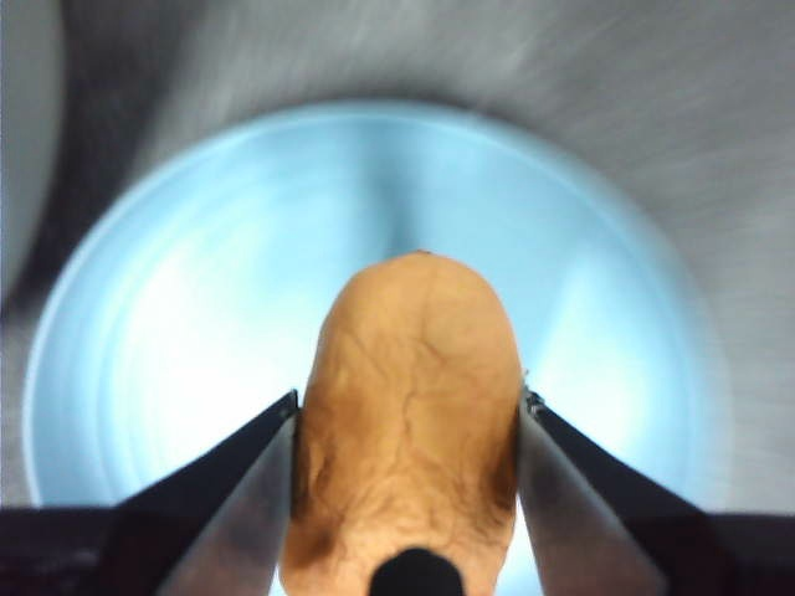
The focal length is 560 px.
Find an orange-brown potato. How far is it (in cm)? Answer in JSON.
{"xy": [406, 458], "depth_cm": 10.0}
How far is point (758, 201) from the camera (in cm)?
18.9
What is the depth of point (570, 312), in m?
0.182
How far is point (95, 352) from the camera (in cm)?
16.1
